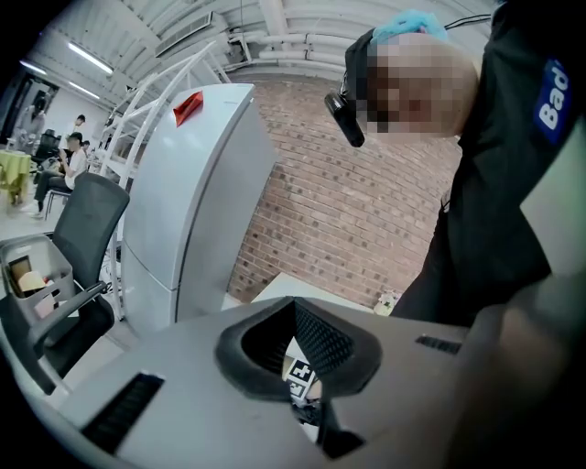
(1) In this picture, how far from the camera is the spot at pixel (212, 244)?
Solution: Approximately 619 mm.
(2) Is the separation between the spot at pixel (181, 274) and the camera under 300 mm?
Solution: no
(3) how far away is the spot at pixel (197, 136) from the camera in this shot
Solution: It's roughly 388 mm from the lens.
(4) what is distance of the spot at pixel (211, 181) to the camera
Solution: About 459 mm.
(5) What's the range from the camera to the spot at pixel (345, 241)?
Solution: The spot at pixel (345, 241) sits about 907 mm away.
